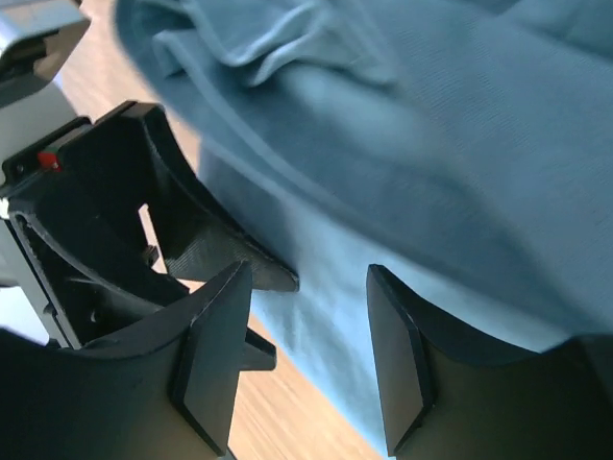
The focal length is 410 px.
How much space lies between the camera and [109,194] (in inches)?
7.41

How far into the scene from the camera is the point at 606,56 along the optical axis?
4.02 inches

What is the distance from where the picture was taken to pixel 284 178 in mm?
146

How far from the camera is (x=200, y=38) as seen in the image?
15.5cm

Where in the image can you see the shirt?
(448, 129)

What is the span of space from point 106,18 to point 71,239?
30.2cm

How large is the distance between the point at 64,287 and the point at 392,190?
0.131 m

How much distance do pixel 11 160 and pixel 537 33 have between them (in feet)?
0.586

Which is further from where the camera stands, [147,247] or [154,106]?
[147,247]

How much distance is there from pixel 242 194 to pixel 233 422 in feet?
1.022

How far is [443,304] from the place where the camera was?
15.6 cm

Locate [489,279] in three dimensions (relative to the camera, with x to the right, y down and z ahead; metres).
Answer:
(0.054, 0.014, 0.119)

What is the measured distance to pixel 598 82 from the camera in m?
0.102

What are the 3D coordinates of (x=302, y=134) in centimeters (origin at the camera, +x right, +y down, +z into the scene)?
(-0.1, -3.5, 14.9)

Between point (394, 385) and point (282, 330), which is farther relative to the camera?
point (282, 330)

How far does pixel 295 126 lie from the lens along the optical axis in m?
0.150

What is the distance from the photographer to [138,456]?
0.213 ft
